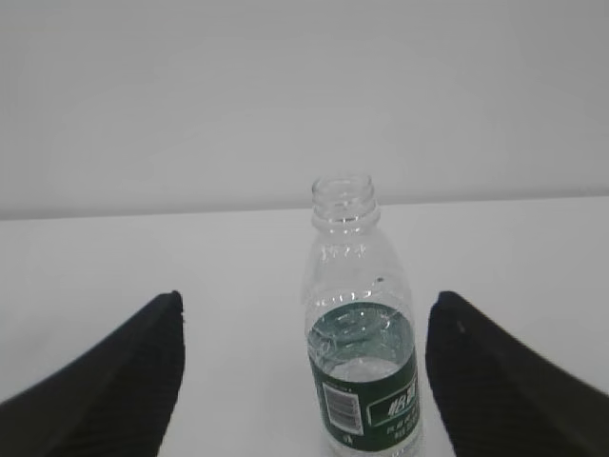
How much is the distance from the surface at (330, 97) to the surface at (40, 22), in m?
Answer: ~0.333 m
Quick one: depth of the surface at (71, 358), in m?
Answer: ~0.405 m
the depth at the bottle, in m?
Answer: ~0.238 m
